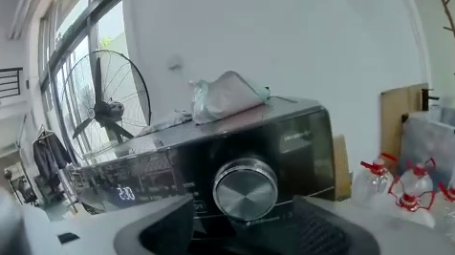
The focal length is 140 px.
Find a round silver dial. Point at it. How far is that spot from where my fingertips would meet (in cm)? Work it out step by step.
Where the fingertips would meet: at (231, 198), depth ≈ 10.7 cm
Round silver dial: at (245, 188), depth ≈ 14.6 cm
Ahead = object depth - fingertip depth = 14.6 - 10.7 = 3.9 cm
Right of the fingertips ≈ 1.2 cm
Down from the fingertips ≈ 0.8 cm
Distance = √(ahead² + right² + down²) = √(3.9² + 1.2² + 0.8²) = 4.2 cm
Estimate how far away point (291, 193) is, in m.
0.163
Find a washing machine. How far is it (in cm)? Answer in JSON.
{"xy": [301, 139], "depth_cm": 15.2}
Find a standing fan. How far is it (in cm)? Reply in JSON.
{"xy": [110, 115], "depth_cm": 80.1}
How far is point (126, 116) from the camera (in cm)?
103.2
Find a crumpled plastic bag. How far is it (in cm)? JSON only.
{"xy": [227, 95], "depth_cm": 27.8}
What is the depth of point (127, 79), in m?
0.972
